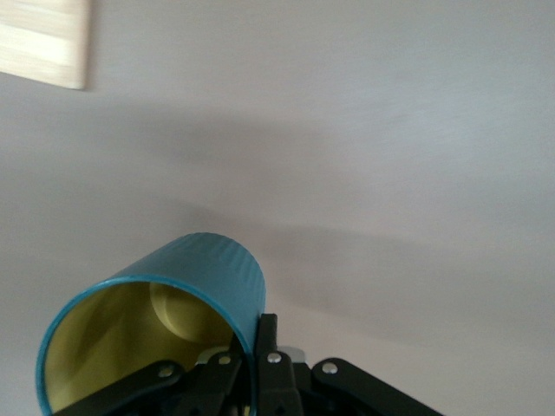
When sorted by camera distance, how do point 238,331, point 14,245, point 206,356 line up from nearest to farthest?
point 238,331 < point 206,356 < point 14,245

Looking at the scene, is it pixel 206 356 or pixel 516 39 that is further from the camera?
pixel 516 39

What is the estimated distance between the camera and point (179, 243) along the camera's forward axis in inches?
7.27

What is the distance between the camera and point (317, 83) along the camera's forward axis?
26.6 cm

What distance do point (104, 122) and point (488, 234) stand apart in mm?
343

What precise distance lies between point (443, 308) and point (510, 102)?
182 mm

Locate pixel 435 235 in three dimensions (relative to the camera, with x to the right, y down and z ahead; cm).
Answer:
(13.4, 2.2, 28.8)

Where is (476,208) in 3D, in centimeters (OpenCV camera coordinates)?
(16.5, -0.1, 27.9)

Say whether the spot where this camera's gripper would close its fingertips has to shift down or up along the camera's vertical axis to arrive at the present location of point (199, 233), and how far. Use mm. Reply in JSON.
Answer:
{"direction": "up", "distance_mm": 44}

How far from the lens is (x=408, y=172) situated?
10.90 inches

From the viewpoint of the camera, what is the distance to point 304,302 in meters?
0.315

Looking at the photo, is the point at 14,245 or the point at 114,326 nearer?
the point at 114,326

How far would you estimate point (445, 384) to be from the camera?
32.4 cm

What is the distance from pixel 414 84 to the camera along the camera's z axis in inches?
10.23

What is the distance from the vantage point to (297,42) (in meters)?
0.260

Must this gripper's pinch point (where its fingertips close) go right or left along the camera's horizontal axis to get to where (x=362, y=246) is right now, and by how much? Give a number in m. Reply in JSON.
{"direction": "right", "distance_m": 0.084}

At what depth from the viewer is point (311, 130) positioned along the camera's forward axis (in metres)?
0.275

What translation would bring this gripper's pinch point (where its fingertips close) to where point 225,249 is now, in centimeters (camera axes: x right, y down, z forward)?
(-1.9, -3.8, 1.8)

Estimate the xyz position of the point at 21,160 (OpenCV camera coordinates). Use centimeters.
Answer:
(-23.6, -4.4, 30.3)

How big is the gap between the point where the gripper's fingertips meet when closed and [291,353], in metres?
0.157

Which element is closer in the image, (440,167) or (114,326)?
(114,326)

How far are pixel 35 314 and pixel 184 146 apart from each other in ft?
0.799

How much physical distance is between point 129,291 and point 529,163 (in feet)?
1.014

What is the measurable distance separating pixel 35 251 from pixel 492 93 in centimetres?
43.0

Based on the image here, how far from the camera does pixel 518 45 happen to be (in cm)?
24.7

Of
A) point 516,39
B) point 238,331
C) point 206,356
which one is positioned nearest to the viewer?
point 238,331

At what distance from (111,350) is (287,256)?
0.164m
